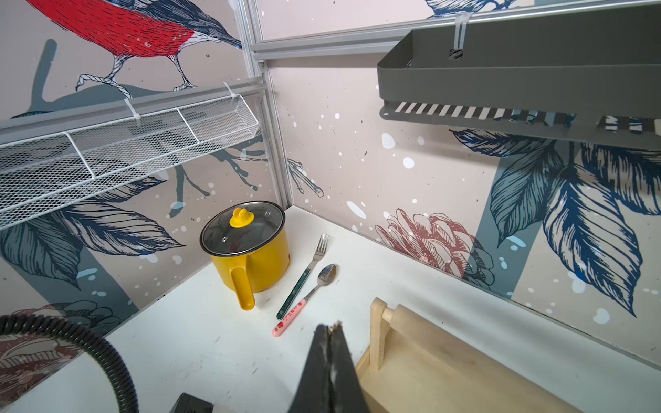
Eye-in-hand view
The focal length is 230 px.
The range from the camera to the surface at [428, 382] is 346 mm.
The surface at [590, 371] is at a depth of 343 mm.
The scene depth at the surface at [405, 246] is 582 mm.
The surface at [418, 18] lies at roughly 367 mm from the camera.
